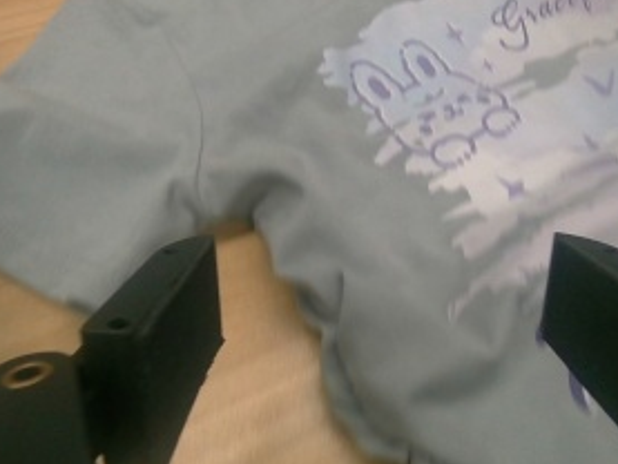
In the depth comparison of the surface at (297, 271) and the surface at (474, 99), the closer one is the surface at (297, 271).
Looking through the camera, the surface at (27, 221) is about 187 millimetres away.
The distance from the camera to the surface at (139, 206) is 191 millimetres.
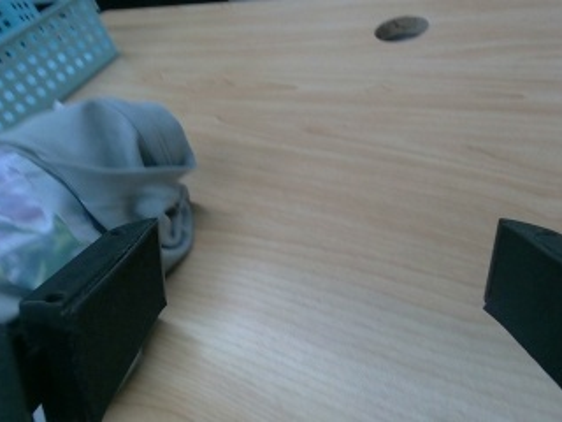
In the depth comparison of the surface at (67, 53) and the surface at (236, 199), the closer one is the surface at (236, 199).
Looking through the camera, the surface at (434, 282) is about 190 millimetres away.
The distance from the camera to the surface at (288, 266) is 219 millimetres.
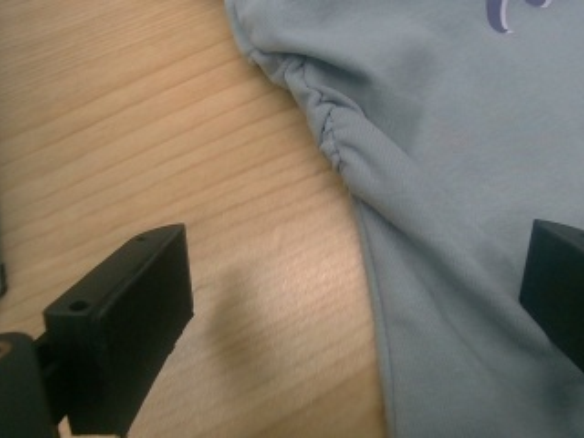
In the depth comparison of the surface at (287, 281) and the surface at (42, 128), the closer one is the surface at (287, 281).
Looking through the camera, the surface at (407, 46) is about 116 millimetres away.
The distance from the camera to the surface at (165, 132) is 137 millimetres.
